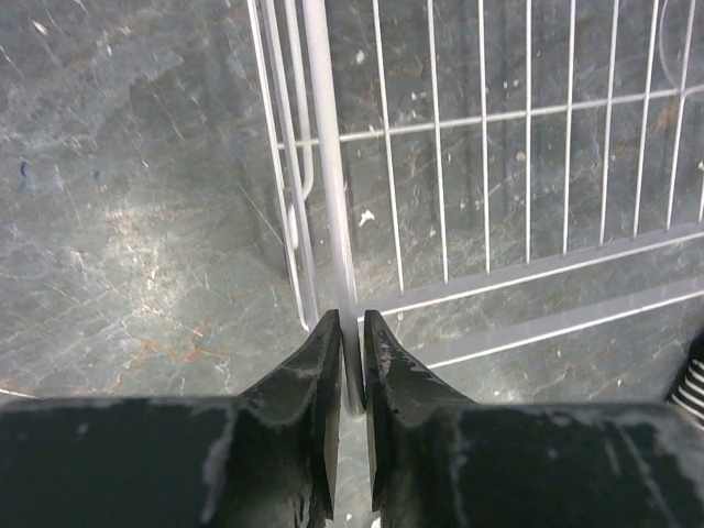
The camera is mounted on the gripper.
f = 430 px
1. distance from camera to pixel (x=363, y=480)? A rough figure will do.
32 centimetres or so.
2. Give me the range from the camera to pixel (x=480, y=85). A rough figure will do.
Roughly 26 centimetres.
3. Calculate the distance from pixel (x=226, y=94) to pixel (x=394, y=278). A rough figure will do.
Just about 15 centimetres.
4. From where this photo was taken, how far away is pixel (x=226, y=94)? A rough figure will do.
Looks like 22 centimetres.
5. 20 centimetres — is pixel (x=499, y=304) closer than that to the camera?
no
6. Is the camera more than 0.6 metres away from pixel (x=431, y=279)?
no
